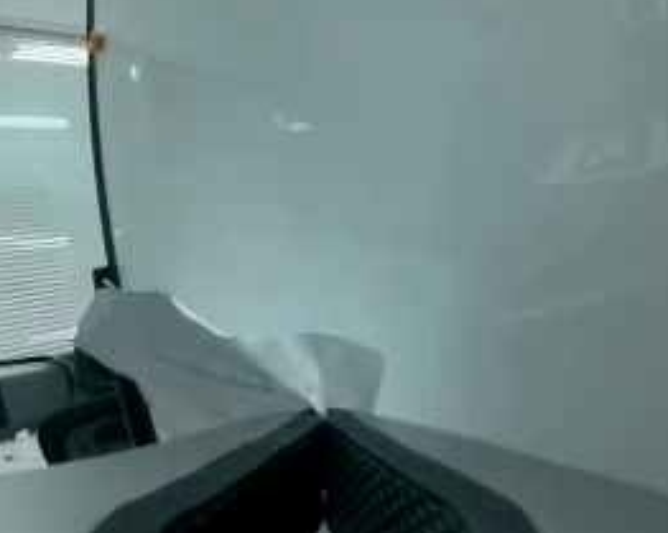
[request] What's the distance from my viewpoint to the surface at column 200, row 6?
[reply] 20.4 centimetres
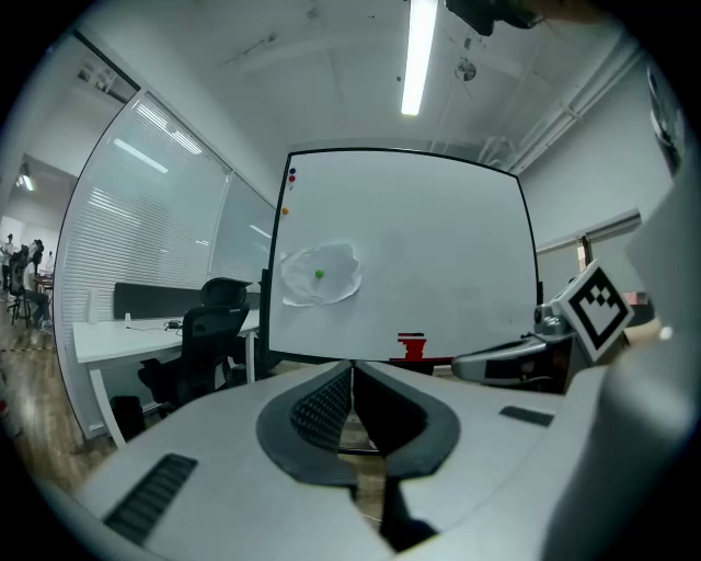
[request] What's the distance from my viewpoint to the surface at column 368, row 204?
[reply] 60.7 centimetres
